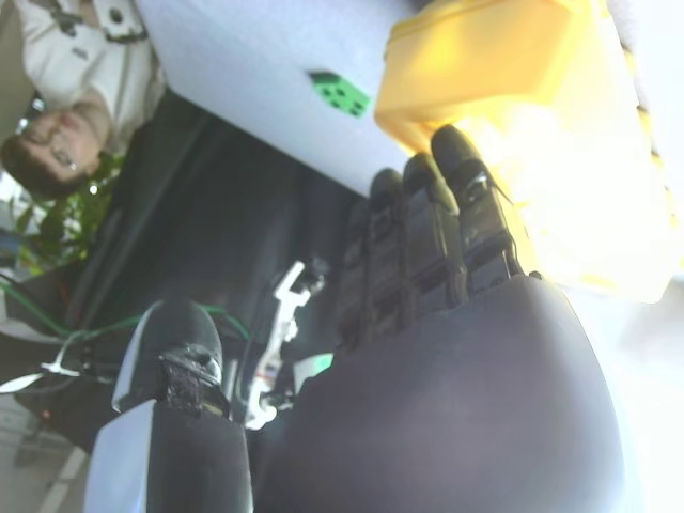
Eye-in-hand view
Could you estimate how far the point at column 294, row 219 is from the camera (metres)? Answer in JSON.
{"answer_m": 0.861}

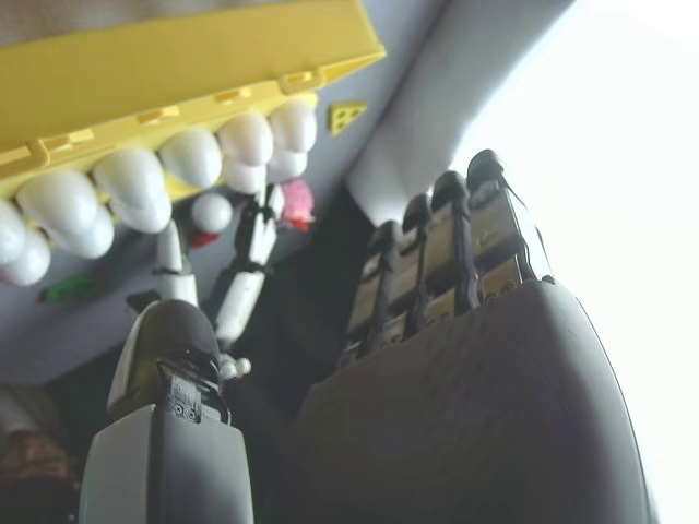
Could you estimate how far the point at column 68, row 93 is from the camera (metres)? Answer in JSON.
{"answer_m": 0.138}

